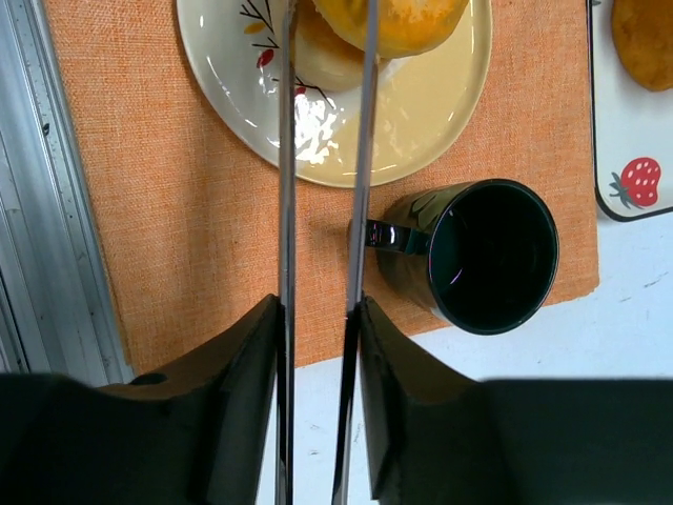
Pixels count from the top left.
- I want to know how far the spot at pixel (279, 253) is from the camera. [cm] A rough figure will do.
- I'd estimate 27 centimeters.
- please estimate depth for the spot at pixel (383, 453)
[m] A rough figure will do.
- Somewhere near 0.08 meters.
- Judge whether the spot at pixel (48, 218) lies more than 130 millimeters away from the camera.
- yes
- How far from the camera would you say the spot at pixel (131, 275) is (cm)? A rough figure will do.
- Depth: 24 centimeters.
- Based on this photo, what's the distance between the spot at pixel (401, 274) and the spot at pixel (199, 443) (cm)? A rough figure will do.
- roughly 21 centimeters
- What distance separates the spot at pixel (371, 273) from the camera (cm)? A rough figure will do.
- The depth is 30 centimeters.
